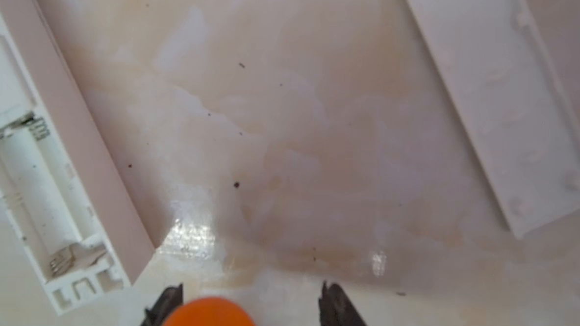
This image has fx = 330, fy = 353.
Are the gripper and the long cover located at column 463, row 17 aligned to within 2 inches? no
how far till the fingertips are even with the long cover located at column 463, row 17 0.040 meters along the approach axis.
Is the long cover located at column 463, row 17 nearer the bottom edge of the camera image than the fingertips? No.
